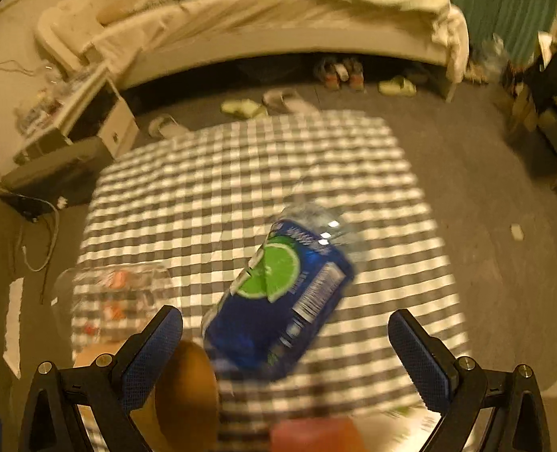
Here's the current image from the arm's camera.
**Based on this photo, what's the distance between the surface at (82, 214) and the surface at (346, 66)? Use a full sentence.**
The surface at (82, 214) and the surface at (346, 66) sit about 130.7 cm from each other.

**What's the distance to the surface at (365, 229) from the camera position? Use a full sentence.**
The estimated depth of the surface at (365, 229) from the camera is 20.8 cm.

**Tell me the distance from the viewpoint to the surface at (346, 66). Use a full sentence.**
The surface at (346, 66) is at a depth of 106.2 cm.

**closest to cam between the surface at (82, 214) and the surface at (229, 381)? Use a full sentence.**
Comparing how far the surface at (82, 214) and the surface at (229, 381) are from the camera, the nearer is the surface at (229, 381).

**Which would the camera see as farther away: the surface at (261, 142) or the surface at (253, 93)? Use a full sentence.**
Of the surface at (261, 142) and the surface at (253, 93), the more distant from the viewpoint is the surface at (253, 93).

**Taking depth into account, what's the distance between the surface at (261, 142) and the surface at (365, 229)? Reply in plain English.**
Straight-line distance, the surface at (261, 142) to the surface at (365, 229): 14.7 cm.

